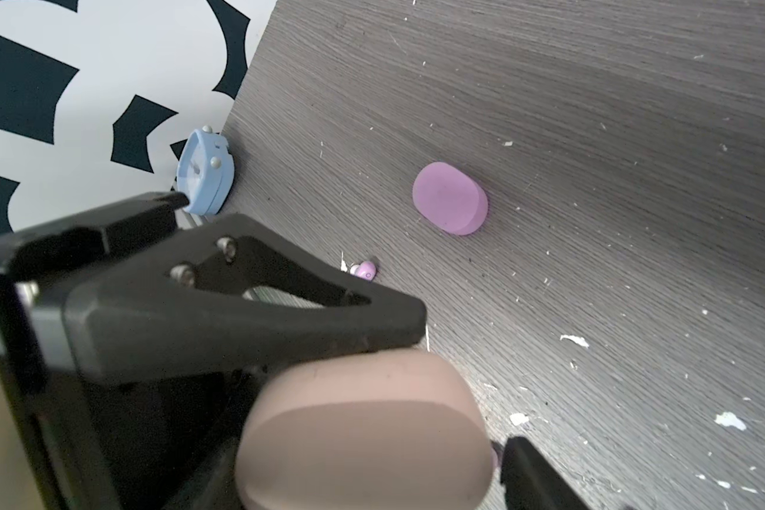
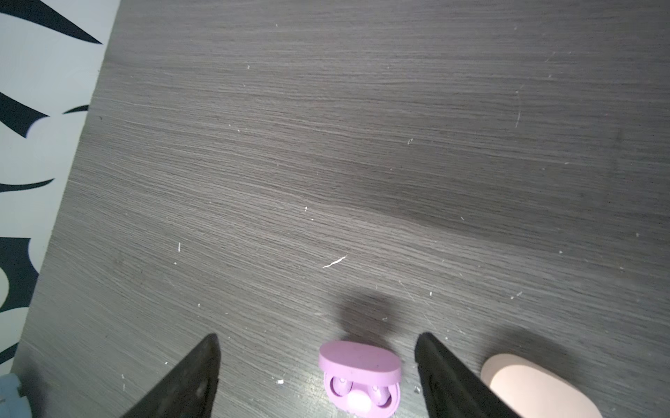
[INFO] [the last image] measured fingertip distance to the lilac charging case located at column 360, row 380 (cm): 8.0
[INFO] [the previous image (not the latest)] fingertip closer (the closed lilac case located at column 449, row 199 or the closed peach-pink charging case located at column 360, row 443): closed peach-pink charging case
